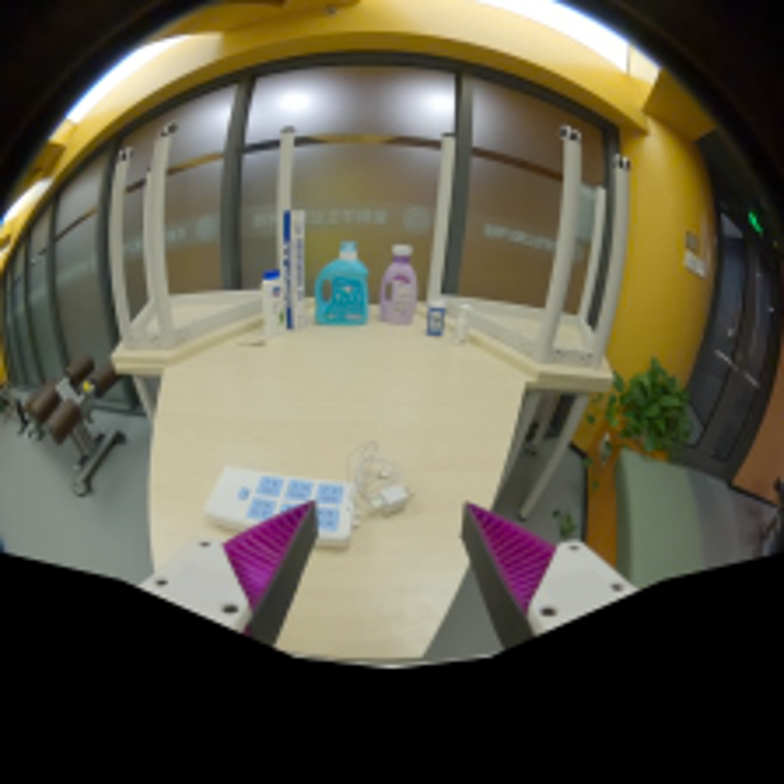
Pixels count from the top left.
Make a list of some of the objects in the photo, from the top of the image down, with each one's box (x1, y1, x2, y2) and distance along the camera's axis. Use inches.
blue and white box: [284, 210, 304, 329], 30.2 in
blue detergent bottle: [315, 242, 368, 326], 38.7 in
purple detergent bottle: [378, 245, 416, 326], 39.8 in
small white bottle: [262, 270, 287, 336], 34.8 in
small blue white container: [427, 301, 448, 336], 37.3 in
white cable with plug: [346, 441, 413, 514], 17.9 in
blue and white box: [206, 466, 354, 546], 14.2 in
green potted plant: [553, 511, 578, 539], 45.7 in

